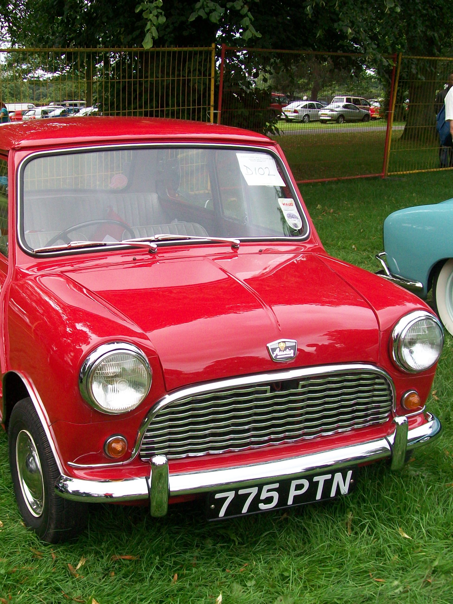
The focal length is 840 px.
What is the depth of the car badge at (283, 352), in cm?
245.3
